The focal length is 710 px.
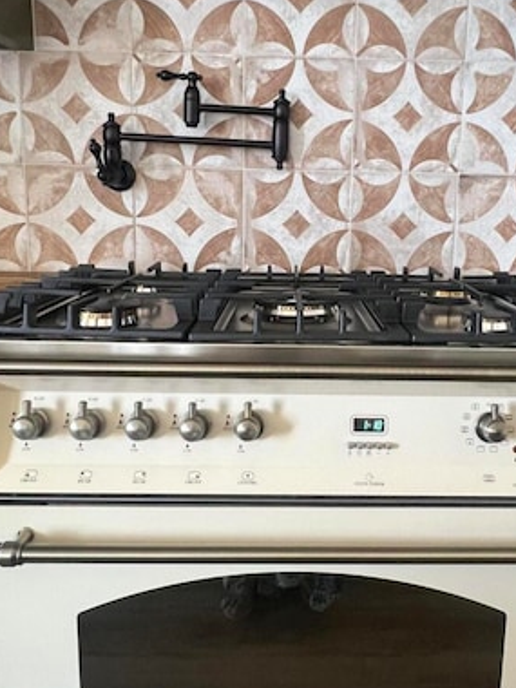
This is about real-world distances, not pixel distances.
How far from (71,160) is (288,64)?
1.56 feet

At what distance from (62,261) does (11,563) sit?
69cm

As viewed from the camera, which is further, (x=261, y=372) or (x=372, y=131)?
(x=372, y=131)

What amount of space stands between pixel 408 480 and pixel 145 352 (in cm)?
39

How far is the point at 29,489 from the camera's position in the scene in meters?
0.97

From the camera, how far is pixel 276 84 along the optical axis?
138 centimetres

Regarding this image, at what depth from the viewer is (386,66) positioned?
1362 mm

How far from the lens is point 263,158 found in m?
1.41

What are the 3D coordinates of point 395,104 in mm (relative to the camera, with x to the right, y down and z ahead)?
(280, -487, 1378)

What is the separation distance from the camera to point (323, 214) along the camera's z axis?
143 centimetres

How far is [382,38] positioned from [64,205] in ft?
2.37

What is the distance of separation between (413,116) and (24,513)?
1008mm

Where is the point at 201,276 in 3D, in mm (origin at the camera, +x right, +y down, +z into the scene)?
(-102, -132, 1333)

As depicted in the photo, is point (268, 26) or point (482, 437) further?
point (268, 26)

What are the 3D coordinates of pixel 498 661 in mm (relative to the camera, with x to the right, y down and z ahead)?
(345, 447, 1008)

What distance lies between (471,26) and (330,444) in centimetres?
92

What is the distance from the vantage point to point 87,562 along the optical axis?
0.97 metres

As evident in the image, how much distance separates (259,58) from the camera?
137 centimetres

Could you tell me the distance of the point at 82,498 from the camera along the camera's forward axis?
97 cm

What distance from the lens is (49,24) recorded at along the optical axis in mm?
1375
